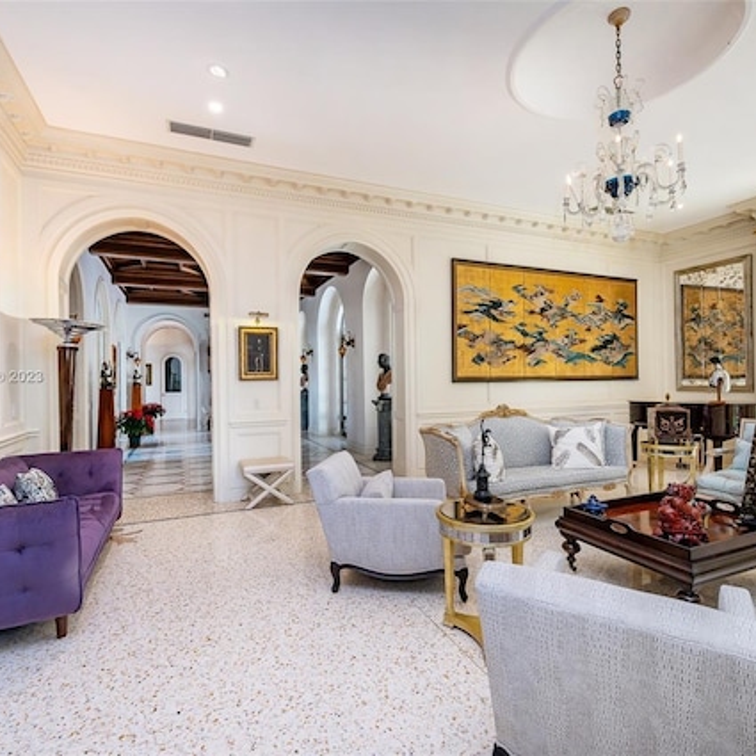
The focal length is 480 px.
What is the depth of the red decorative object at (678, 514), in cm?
270.9
